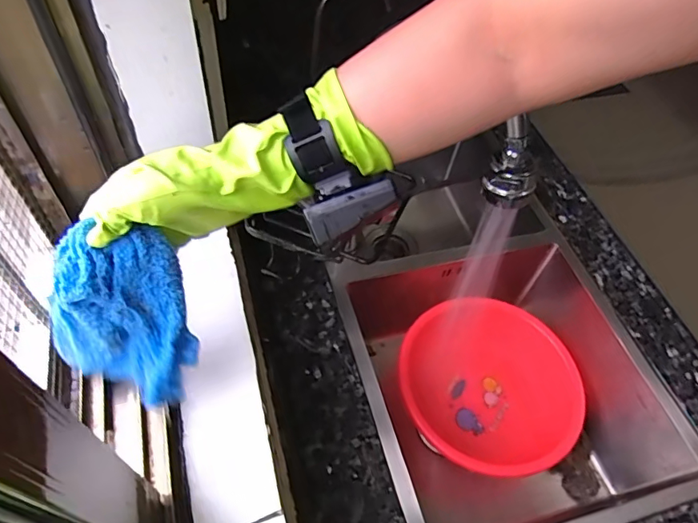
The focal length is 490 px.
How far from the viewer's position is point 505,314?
2.705 ft

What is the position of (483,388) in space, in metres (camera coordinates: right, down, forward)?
(0.234, 0.220, 0.861)

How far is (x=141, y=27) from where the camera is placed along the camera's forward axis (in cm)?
38.7

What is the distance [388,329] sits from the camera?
2.900 ft

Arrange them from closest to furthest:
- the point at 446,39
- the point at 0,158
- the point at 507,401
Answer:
the point at 446,39 → the point at 0,158 → the point at 507,401

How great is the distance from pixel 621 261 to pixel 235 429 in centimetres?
66.8

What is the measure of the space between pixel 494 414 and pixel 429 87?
0.66 metres

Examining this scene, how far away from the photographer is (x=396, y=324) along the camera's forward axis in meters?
0.88

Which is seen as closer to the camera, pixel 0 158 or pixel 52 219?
pixel 0 158

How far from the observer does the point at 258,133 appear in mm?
337

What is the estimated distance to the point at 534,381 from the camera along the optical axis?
0.83m

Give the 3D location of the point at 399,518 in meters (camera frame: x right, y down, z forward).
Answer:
(0.056, 0.286, 0.549)

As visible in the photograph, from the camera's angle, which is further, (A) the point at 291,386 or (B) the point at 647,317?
(B) the point at 647,317

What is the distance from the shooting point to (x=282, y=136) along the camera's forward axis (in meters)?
0.34

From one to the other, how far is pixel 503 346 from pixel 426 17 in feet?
2.12

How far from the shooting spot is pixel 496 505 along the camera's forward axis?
0.77 m

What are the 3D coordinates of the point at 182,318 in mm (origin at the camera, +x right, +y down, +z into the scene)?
(-131, 45, 384)

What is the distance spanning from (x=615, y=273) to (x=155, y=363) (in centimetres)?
70.3

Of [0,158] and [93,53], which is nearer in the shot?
[93,53]

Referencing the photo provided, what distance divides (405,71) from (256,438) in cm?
33.2

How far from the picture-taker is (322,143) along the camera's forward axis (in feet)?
1.10

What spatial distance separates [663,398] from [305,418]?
48.9 centimetres

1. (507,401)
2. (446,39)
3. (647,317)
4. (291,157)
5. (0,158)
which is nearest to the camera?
(446,39)
